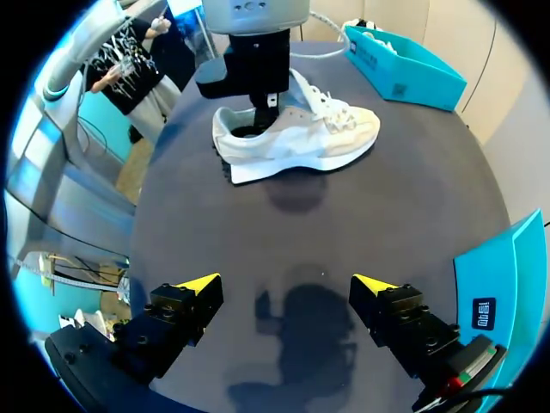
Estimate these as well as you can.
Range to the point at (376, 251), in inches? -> Roughly 9.4 in
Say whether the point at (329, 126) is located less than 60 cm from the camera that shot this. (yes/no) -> Yes
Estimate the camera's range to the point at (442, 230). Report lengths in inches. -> Roughly 9.1 in
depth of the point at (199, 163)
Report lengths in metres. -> Roughly 0.336 m
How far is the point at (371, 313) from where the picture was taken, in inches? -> Roughly 3.2 in
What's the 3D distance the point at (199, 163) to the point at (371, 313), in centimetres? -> Roughly 37.6 cm
